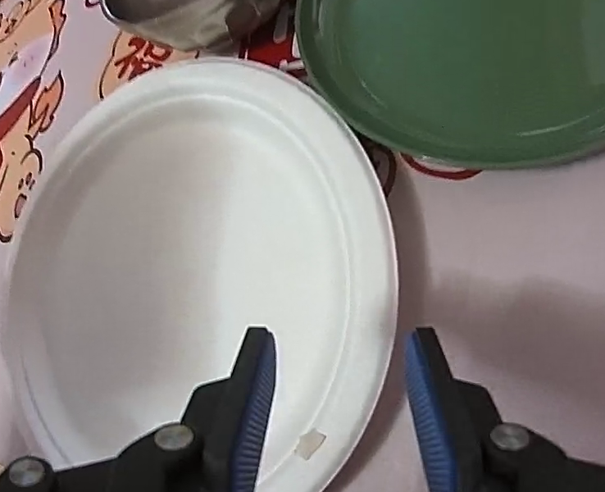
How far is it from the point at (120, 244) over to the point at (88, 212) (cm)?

Somewhere around 3.6 cm.

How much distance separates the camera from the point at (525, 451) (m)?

0.073 m or so.

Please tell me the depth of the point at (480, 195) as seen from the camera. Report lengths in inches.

I'd say 7.0 in.

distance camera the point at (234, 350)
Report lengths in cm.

About 20.4 cm.

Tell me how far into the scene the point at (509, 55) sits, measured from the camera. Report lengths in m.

The camera is 0.177 m from the point at (509, 55).

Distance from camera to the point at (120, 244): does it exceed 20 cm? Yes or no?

Yes

